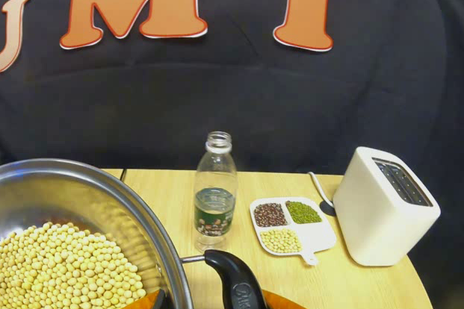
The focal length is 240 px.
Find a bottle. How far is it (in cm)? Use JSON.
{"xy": [214, 189], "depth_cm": 29.4}
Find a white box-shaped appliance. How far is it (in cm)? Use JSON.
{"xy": [386, 206], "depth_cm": 28.1}
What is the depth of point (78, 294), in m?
0.158
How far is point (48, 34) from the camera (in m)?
0.350
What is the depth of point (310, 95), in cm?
51.1
